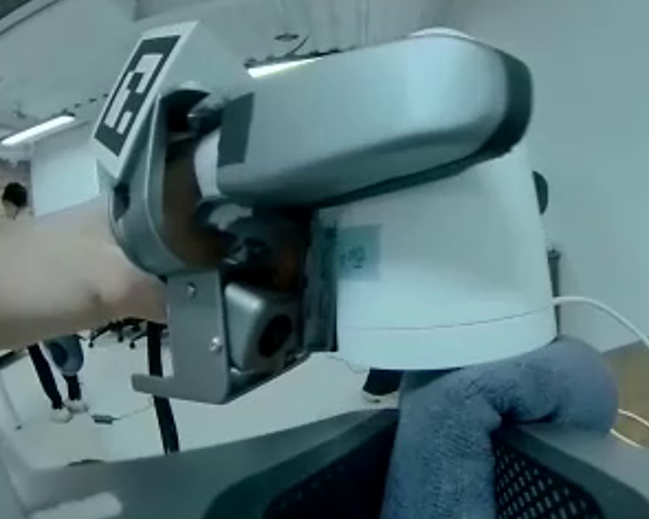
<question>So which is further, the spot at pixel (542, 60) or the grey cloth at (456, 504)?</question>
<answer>The spot at pixel (542, 60)</answer>
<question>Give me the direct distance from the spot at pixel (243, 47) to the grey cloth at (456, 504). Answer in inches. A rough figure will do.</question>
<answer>~153 inches</answer>
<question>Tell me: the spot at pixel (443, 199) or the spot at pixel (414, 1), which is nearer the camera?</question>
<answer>The spot at pixel (443, 199)</answer>
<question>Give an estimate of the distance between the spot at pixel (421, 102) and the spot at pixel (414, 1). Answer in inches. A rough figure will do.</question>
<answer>~136 inches</answer>
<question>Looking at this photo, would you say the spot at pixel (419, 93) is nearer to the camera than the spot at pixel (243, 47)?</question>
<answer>Yes</answer>
